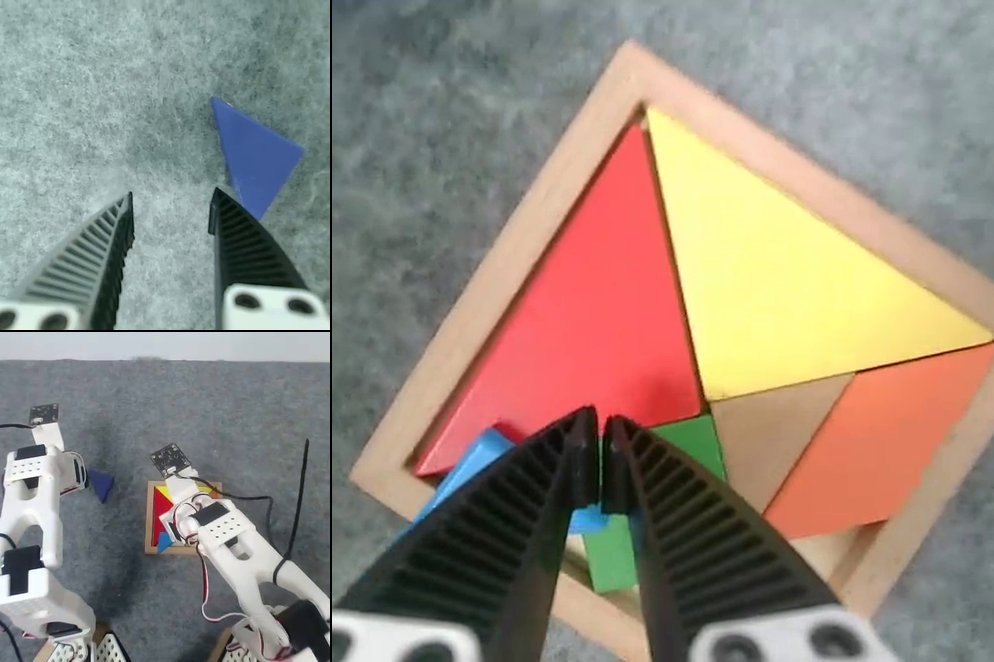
<question>Camera-to-spot at 622,580 range? Tell me briefly.</question>
<answer>Around 14.5 cm.</answer>
<question>Camera-to-tray @ 513,264 range? Tell me briefly.</question>
<answer>Around 14.4 cm.</answer>
<question>Camera-to-spot at 670,191 range? Tell me briefly.</question>
<answer>Around 14.4 cm.</answer>
